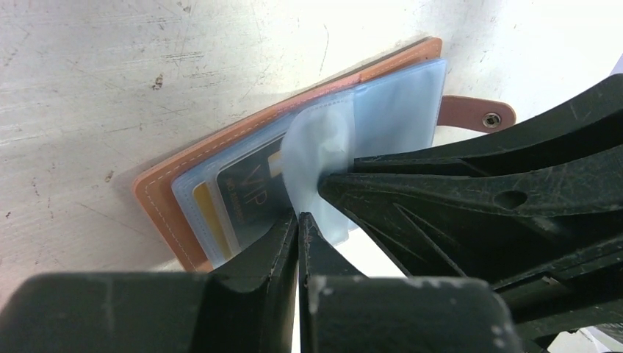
### Camera distance of the spot at pixel 523,245 (cm)? A rough figure will do. Use a full sentence.
Judging by eye, the spot at pixel 523,245 is 12 cm from the camera.

### Camera distance of the spot at pixel 235,29 (cm)? A rough figure will do. Use a full sentence.
Judging by eye, the spot at pixel 235,29 is 10 cm from the camera.

### Camera distance of the spot at pixel 427,166 (cm)? A rough figure will do. Use a full sentence.
Judging by eye, the spot at pixel 427,166 is 14 cm from the camera.

### Camera distance of the spot at pixel 468,303 (cm)? A rough figure will do. Use a full sentence.
Judging by eye, the spot at pixel 468,303 is 3 cm from the camera.

### Camera distance of the spot at pixel 505,212 (cm)? A rough figure will do. Use a full sentence.
Judging by eye, the spot at pixel 505,212 is 10 cm from the camera.

### Camera distance of the spot at pixel 283,136 (cm)? A rough figure will do. Use a full sentence.
Judging by eye, the spot at pixel 283,136 is 13 cm from the camera.

### Is the camera more than 3.8 cm away from the spot at pixel 151,38? True or false?
True

